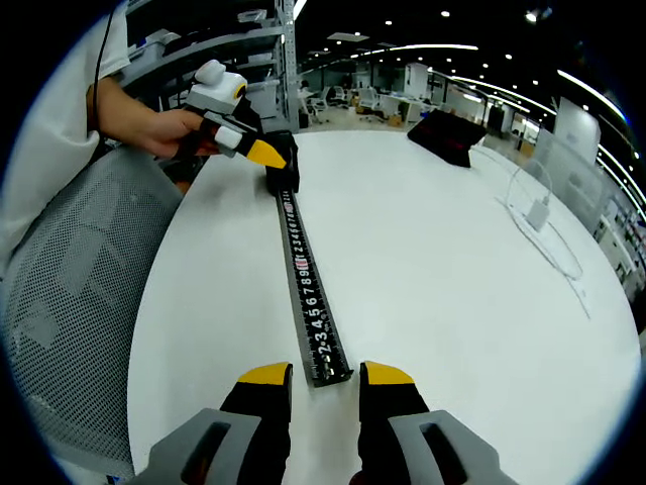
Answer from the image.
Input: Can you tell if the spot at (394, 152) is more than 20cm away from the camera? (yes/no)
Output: yes
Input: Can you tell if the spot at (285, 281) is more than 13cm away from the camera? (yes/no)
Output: yes
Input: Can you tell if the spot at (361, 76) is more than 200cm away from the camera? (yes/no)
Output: yes
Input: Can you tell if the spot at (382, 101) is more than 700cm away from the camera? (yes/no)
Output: no
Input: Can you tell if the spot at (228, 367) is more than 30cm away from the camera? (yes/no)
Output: no
